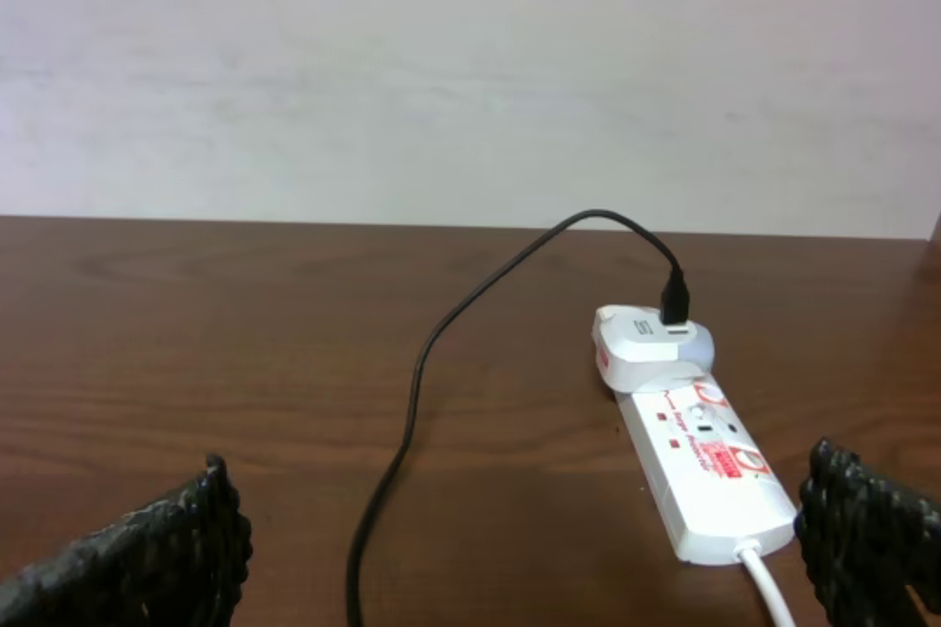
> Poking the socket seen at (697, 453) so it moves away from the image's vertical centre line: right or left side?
Left.
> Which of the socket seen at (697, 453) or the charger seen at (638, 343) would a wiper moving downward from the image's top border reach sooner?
The charger.
